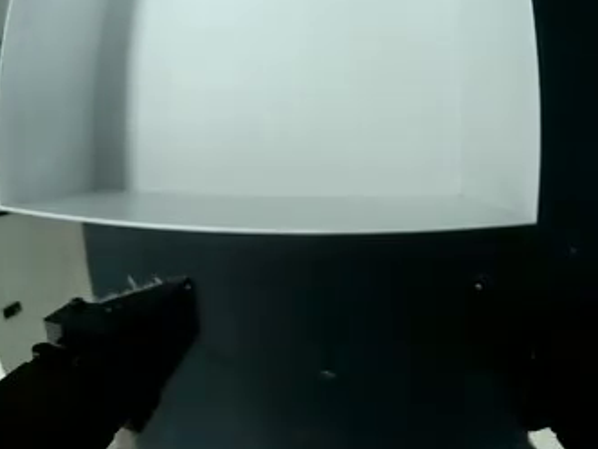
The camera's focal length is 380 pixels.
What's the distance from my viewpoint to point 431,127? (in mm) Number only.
325

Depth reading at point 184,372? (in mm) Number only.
397

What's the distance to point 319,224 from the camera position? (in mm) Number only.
227

